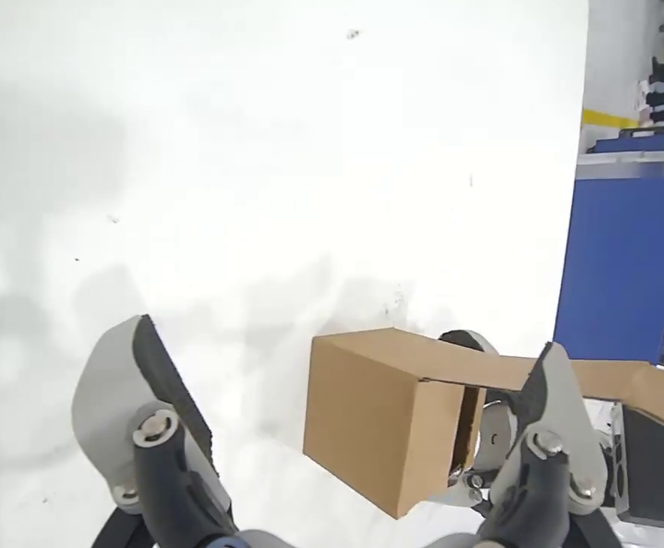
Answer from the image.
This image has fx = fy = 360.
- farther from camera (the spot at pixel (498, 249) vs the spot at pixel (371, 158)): The spot at pixel (498, 249)
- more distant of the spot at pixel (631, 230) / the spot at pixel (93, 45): The spot at pixel (631, 230)
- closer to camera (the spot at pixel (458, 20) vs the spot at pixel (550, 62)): The spot at pixel (458, 20)
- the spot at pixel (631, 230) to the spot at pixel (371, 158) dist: 101 cm
